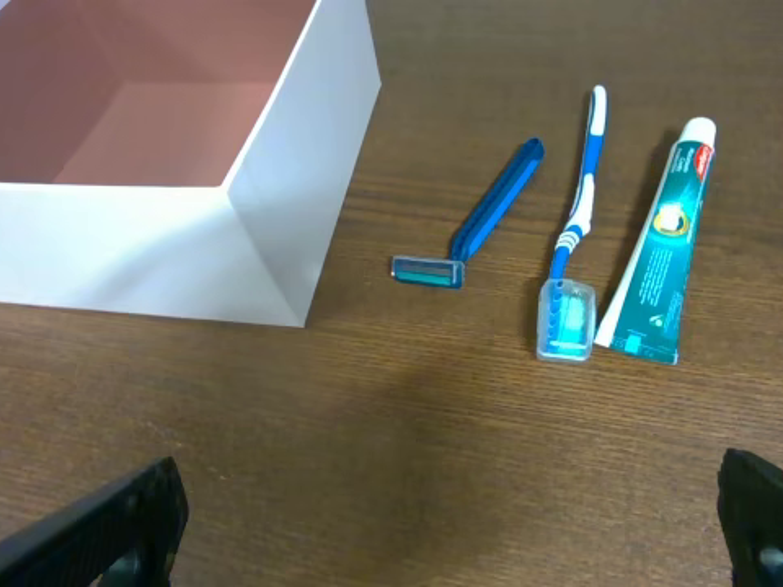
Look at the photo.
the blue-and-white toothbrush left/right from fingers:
right by 56 mm
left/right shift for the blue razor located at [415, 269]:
left by 12 mm
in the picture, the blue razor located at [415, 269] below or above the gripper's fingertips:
above
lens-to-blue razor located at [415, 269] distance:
261 mm
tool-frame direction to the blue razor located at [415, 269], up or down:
down
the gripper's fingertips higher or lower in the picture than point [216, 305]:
lower
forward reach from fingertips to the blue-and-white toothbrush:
137 mm
